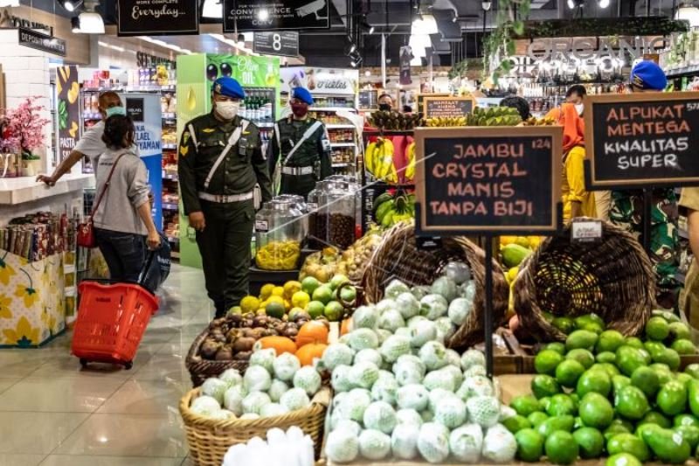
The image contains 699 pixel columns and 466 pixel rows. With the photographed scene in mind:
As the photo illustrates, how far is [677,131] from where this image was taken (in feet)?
10.5

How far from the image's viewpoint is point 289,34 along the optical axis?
15617 millimetres

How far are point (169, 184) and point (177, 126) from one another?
1.35 meters

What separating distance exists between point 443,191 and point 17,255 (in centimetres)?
455

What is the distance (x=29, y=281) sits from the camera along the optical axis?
21.3 ft

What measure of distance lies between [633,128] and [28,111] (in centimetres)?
547

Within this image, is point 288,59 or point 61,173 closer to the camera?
point 61,173

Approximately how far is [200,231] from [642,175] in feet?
12.9

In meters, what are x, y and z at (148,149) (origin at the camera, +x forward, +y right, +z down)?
(9.71, -2.17, -0.90)

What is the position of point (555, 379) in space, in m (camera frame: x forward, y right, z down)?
(2.75, 0.63, 0.45)

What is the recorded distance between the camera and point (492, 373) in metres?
2.90

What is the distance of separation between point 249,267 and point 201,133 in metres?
1.05

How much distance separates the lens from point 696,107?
10.5ft

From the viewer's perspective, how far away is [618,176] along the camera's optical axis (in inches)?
128

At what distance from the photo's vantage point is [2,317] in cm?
662

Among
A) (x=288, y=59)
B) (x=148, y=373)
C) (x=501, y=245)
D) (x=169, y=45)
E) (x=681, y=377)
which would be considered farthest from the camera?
(x=288, y=59)

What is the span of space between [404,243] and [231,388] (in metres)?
0.89

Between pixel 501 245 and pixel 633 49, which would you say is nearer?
pixel 501 245

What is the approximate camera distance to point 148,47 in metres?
18.5

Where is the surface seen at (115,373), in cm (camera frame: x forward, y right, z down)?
(607, -158, 95)

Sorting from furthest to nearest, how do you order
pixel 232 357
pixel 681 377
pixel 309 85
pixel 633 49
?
1. pixel 309 85
2. pixel 633 49
3. pixel 232 357
4. pixel 681 377

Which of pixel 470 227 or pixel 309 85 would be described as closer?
pixel 470 227

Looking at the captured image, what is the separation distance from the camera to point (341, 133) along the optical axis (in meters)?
15.2
